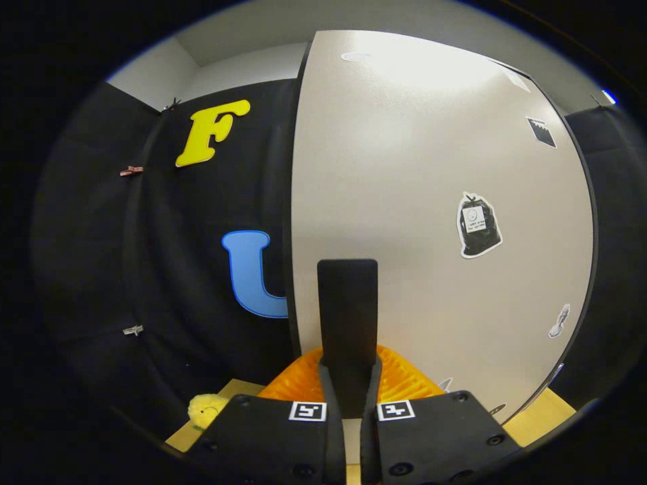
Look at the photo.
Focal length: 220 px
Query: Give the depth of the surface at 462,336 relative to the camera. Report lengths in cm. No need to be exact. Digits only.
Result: 16
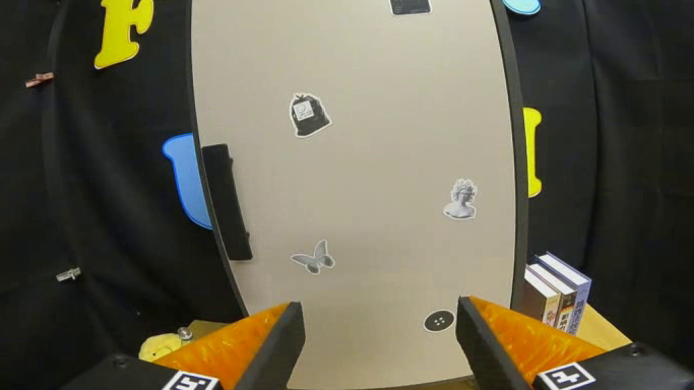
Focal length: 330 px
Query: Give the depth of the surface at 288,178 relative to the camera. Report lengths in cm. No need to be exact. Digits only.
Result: 34
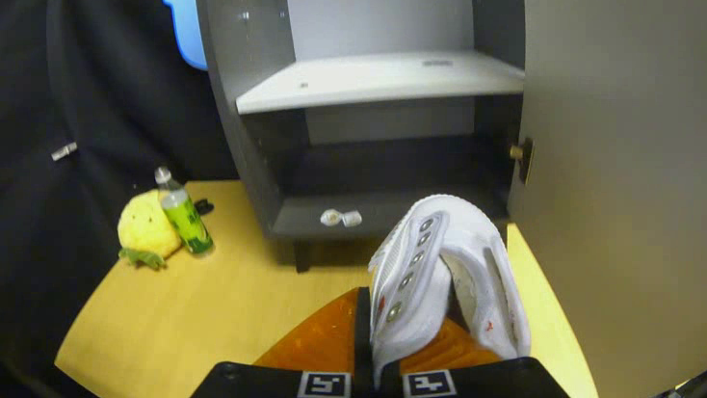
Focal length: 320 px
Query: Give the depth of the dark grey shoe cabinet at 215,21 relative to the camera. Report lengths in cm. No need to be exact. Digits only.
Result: 27
